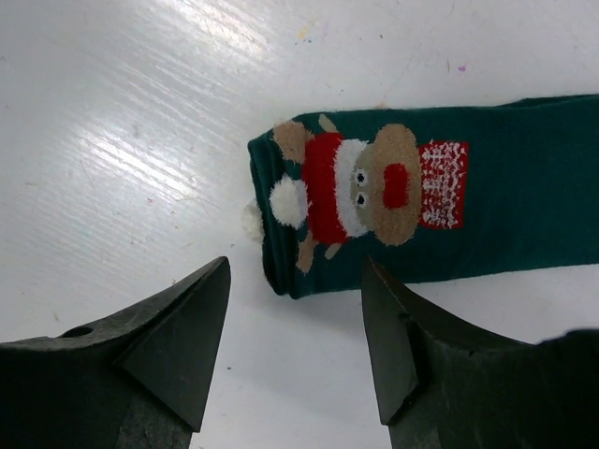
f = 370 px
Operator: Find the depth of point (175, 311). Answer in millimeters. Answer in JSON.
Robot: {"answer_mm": 91}
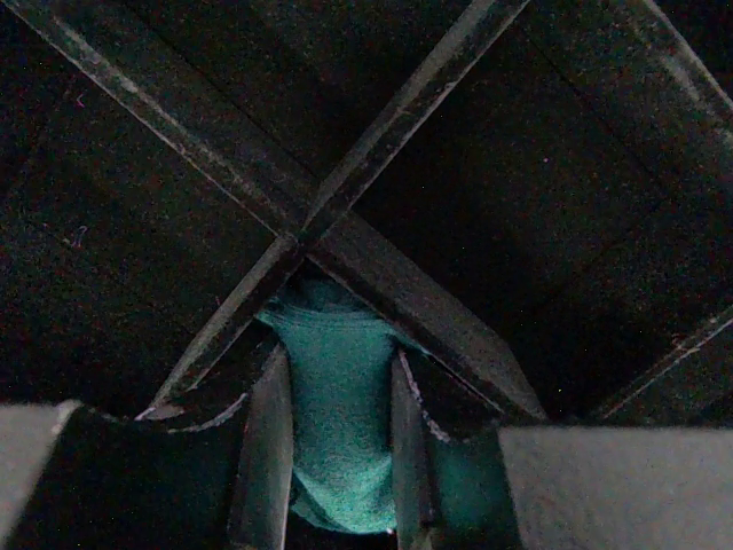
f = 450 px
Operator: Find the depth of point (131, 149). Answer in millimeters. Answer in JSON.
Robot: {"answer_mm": 142}
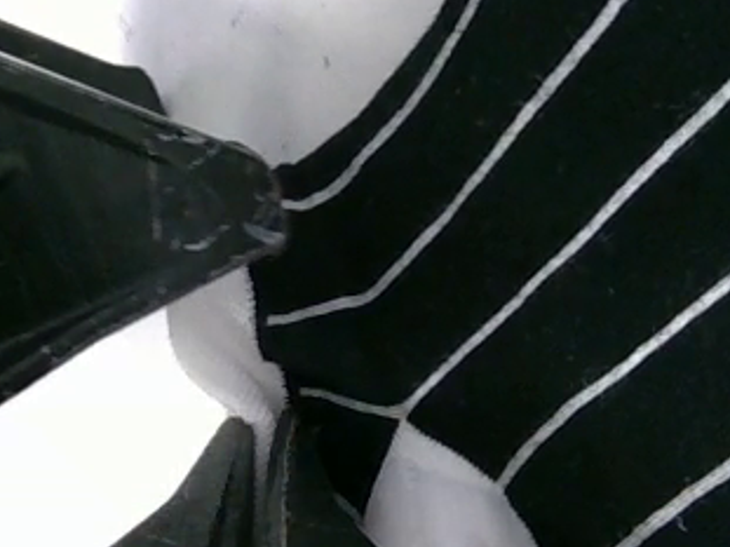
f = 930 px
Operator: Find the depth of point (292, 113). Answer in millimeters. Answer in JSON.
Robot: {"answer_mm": 158}
